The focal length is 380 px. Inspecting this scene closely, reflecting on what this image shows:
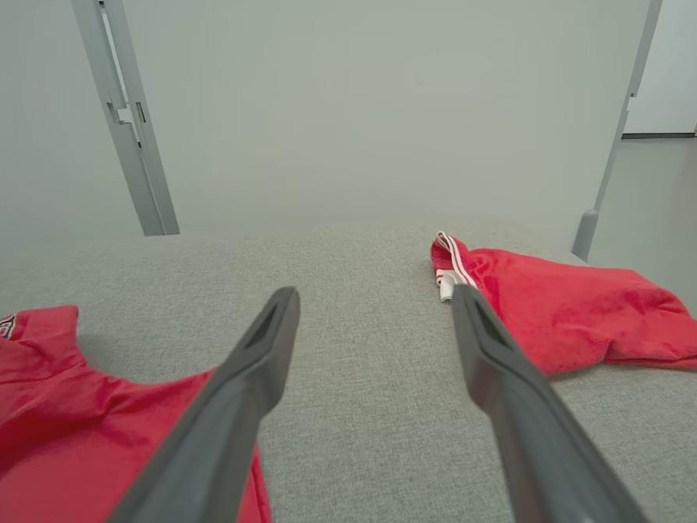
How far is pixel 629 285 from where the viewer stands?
0.33 meters

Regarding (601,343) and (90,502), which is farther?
(601,343)

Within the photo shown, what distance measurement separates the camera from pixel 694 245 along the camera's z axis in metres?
1.71

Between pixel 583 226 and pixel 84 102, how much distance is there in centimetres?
109.5

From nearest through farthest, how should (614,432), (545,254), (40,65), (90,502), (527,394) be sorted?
(527,394)
(90,502)
(614,432)
(545,254)
(40,65)

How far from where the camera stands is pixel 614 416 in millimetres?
244

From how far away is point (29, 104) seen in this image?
684 millimetres

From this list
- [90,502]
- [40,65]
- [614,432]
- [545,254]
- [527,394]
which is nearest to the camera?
[527,394]

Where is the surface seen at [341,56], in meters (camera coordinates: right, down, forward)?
(-0.012, -0.371, 0.699)

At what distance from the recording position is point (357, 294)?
14.20 inches

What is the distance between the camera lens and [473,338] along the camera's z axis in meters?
0.09

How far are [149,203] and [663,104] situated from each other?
12.270 feet

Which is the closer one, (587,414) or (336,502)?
(336,502)

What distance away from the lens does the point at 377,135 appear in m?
0.77

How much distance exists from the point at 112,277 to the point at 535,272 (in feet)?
1.36

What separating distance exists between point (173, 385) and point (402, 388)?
150 mm

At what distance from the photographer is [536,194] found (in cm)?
86.8

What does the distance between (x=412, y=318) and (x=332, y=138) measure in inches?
20.96

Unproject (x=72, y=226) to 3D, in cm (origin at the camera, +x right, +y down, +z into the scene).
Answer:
(-56.6, -7.1, 79.6)

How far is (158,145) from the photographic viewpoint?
0.74 meters

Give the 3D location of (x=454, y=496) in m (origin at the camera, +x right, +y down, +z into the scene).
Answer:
(0.058, 0.128, 0.205)

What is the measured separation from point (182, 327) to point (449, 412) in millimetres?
219

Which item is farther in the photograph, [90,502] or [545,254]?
[545,254]
